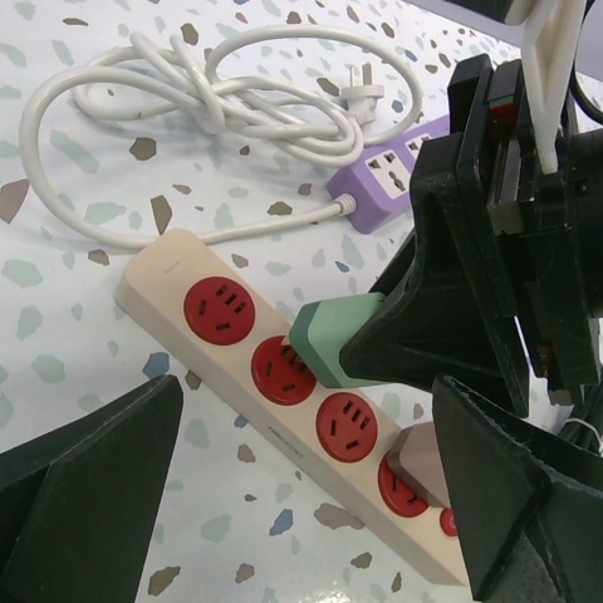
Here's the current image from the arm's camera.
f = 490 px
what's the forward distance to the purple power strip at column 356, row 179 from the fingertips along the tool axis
20.4 centimeters.
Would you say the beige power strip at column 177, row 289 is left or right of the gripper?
Left.
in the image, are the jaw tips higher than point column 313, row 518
Yes.
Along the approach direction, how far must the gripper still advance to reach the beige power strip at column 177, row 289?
8.6 centimeters.
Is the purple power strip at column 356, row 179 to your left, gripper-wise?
No.
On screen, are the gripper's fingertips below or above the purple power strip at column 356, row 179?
Below.
